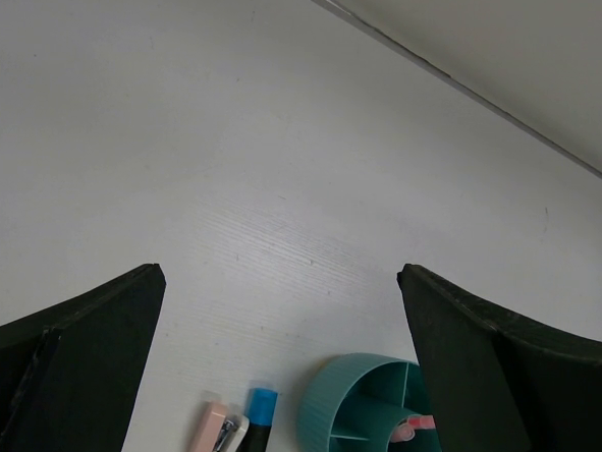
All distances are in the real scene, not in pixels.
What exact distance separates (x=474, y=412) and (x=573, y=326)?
679mm

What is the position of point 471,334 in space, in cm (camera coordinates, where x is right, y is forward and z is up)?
(3.9, 9.2, -2.5)

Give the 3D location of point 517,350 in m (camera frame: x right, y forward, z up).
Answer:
(0.040, 0.073, -0.023)

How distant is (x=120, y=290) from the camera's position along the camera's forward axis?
115mm

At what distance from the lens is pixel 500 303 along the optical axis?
575mm

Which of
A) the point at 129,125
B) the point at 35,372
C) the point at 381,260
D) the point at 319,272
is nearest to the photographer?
the point at 35,372

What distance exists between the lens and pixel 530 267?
0.613 meters

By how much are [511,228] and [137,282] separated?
0.614 metres

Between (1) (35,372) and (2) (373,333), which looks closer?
(1) (35,372)

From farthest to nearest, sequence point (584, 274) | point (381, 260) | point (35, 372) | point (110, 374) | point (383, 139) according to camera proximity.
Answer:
point (584, 274)
point (383, 139)
point (381, 260)
point (110, 374)
point (35, 372)

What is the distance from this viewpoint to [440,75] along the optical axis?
60.4 centimetres

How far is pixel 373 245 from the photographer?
503 millimetres

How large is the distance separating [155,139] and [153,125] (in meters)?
0.016

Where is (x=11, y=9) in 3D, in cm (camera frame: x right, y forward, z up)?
(-28.1, 38.2, 21.0)

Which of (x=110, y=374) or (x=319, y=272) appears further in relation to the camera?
(x=319, y=272)

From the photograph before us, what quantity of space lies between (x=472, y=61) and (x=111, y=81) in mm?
499

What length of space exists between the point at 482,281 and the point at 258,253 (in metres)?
0.335

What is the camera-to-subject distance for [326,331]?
0.458 m

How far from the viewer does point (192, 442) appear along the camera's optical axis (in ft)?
1.250

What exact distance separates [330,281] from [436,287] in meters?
0.358

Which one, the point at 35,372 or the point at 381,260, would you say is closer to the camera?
the point at 35,372

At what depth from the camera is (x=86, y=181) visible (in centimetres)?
38.3

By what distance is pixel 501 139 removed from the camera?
63.5 cm
